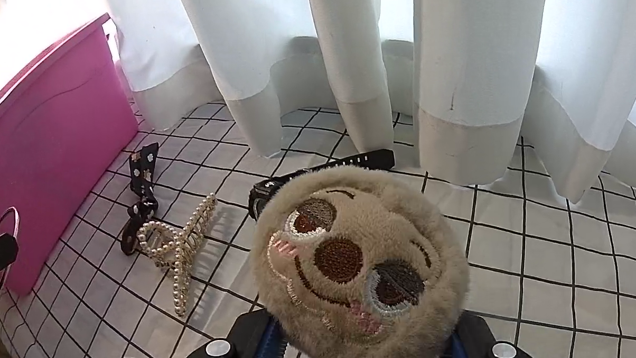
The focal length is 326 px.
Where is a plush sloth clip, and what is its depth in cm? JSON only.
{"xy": [359, 268], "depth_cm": 8.5}
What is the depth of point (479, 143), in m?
0.24
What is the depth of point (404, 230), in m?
0.09
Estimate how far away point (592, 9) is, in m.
0.16
